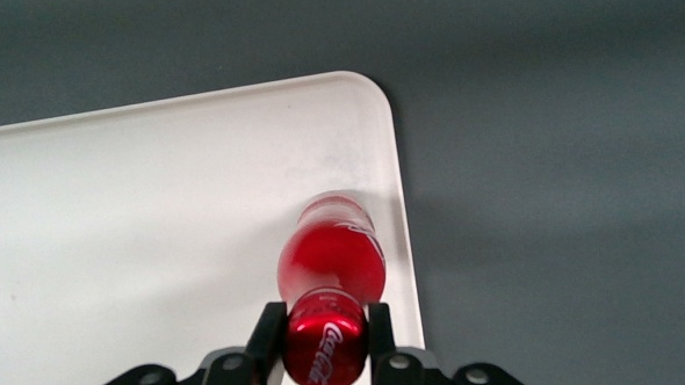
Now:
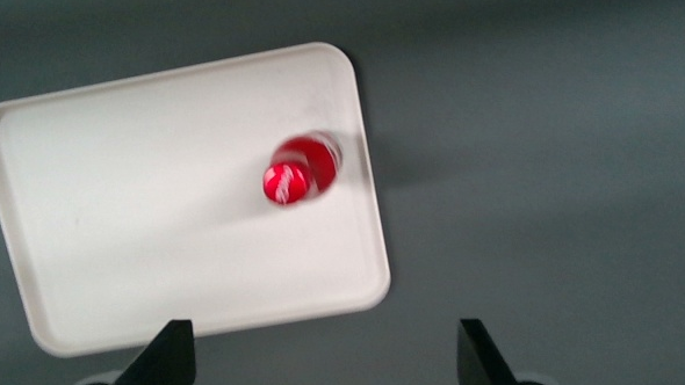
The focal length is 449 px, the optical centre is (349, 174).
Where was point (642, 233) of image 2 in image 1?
out of view
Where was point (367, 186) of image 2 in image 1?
[404, 265]
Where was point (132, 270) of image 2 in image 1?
[85, 364]
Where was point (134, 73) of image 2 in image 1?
[96, 104]
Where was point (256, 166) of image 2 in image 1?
[255, 237]
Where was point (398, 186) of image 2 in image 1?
[446, 267]
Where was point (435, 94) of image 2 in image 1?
[501, 144]
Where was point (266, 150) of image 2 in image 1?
[268, 215]
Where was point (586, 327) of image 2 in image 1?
out of view
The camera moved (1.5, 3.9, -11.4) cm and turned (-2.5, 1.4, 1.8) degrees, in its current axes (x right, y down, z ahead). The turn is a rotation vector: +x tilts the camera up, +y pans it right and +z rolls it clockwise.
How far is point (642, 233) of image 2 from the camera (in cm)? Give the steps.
In image 1: out of view, so can't triangulate
Estimated depth ~ 44.8 cm
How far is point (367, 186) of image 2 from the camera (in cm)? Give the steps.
In image 1: (404, 265)
Lens distortion: small
Without the rotation = (404, 265) rotated by (2.5, -1.4, -1.8) degrees = (395, 243)
Parallax in y = 243 - 186 = 57 px
Pixels from centre = 243 - 174 = 69 px
Depth = (focal length * move down - pixels from centre * move ahead) / parallax = (449 * 3.9 - 69 * (-11.4)) / 57 = (1751.1 - (-786.6)) / 57 = 2537.7 / 57 = 44.5 cm
